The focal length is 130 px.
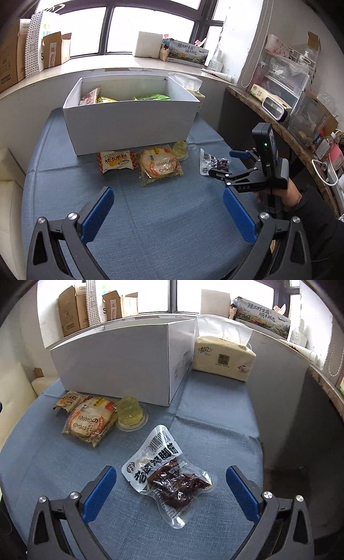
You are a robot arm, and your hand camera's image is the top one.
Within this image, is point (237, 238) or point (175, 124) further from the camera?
point (175, 124)

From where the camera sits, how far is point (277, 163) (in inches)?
7.36

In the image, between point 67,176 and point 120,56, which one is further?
point 120,56

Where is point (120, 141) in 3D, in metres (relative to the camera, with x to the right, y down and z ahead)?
(-0.106, -0.017, 0.273)

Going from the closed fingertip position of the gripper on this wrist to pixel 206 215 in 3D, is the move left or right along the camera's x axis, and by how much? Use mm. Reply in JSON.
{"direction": "right", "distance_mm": 69}

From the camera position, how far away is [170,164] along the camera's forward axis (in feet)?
0.89

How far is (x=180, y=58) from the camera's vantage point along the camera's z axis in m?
0.71

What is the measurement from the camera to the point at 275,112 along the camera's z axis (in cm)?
43.9

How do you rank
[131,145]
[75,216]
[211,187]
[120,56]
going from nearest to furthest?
[75,216] → [211,187] → [131,145] → [120,56]

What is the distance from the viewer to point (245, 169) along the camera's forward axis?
338 millimetres

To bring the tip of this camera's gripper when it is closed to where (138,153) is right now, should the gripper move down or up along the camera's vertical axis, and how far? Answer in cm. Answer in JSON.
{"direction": "up", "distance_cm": 2.5}

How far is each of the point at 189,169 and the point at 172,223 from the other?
130mm

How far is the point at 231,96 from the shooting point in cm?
70.1

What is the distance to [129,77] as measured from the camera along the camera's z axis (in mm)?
358

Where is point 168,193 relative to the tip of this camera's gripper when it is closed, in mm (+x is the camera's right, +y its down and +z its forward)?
(-3, 48, 111)

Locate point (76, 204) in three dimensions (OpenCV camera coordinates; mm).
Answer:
(-164, 97, 176)

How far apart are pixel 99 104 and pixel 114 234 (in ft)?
0.70

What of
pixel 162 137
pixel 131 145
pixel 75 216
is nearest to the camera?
pixel 75 216

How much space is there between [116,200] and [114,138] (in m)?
0.13

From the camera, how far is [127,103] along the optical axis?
21.7 centimetres

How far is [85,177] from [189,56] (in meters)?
0.89

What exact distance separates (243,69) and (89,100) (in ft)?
2.56

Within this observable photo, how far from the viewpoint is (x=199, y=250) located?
0.17 m

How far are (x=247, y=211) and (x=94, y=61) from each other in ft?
2.41

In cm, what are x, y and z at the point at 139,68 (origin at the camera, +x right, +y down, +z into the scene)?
(-11.3, -30.0, 41.5)

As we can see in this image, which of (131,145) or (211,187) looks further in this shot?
(131,145)

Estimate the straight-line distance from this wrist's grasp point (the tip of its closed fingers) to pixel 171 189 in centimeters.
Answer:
12.6
